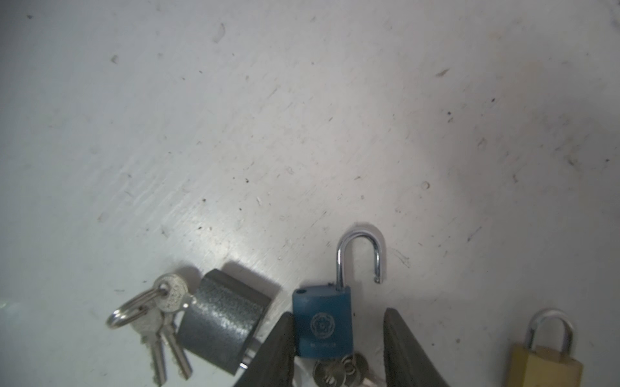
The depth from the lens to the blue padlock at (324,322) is 3.4 in.
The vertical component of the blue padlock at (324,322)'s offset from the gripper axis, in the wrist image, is 0.4 in up.
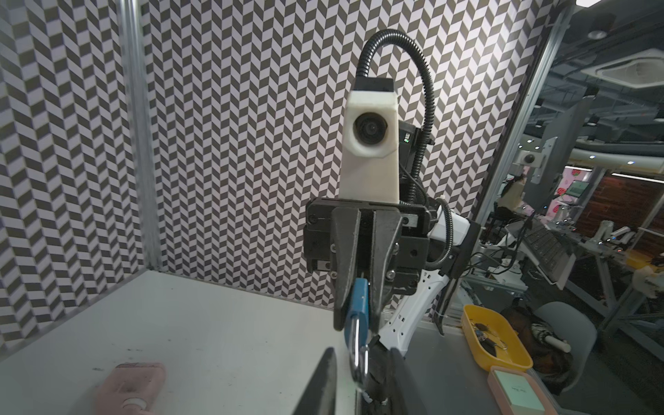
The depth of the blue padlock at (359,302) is 4.3 in.
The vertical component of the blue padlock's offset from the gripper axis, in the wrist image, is 0.4 in up.
